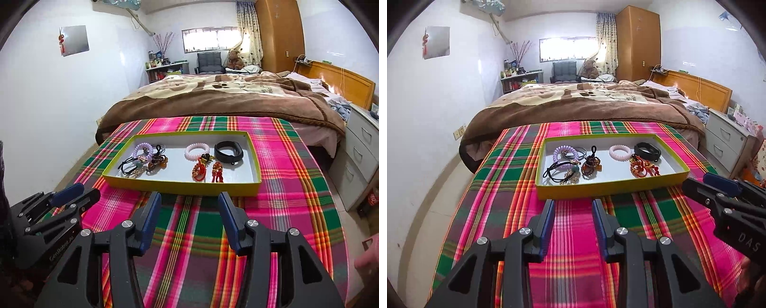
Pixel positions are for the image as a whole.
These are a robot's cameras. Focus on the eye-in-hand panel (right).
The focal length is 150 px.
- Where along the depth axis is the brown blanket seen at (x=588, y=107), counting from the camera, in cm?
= 79.4
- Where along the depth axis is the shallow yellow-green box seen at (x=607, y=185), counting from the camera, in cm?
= 20.5
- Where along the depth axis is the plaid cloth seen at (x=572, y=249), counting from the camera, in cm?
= 15.9
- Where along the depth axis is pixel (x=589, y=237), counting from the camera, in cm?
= 17.1
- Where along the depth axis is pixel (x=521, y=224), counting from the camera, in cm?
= 18.4
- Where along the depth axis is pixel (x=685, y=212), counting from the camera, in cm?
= 18.2
